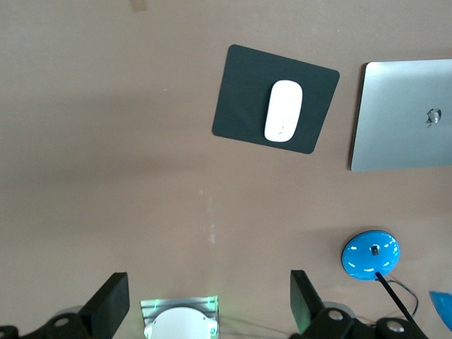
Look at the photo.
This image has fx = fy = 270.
What gripper opening do I need for the mouse in m? Round it.
=> About 0.06 m across.
What's the distance from my viewpoint to the laptop in m? Round it.
=> Around 0.53 m.
Estimate the camera's range to the mouse. Measure in m. Round it.
=> Roughly 0.48 m.
